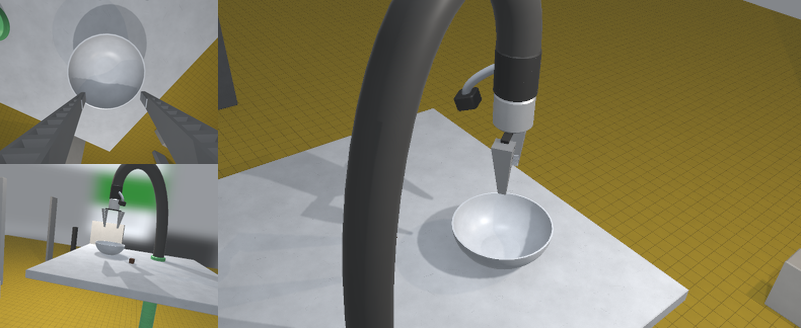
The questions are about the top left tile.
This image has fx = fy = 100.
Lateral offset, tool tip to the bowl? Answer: Left: 9 mm.
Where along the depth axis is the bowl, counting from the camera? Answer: 294 mm.
